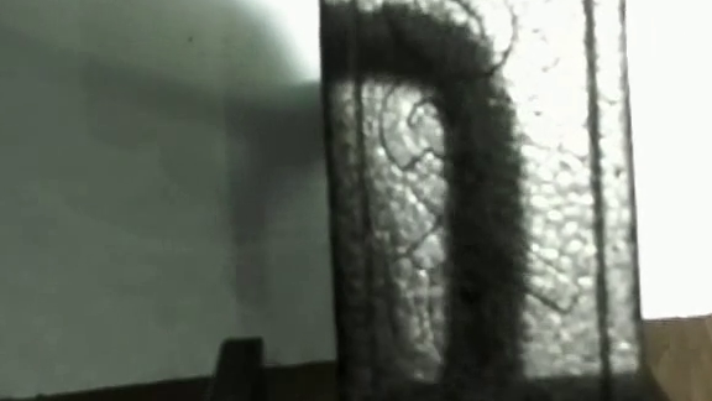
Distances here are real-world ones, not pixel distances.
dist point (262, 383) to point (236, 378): 1 centimetre
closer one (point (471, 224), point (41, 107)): point (471, 224)
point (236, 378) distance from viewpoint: 13 centimetres
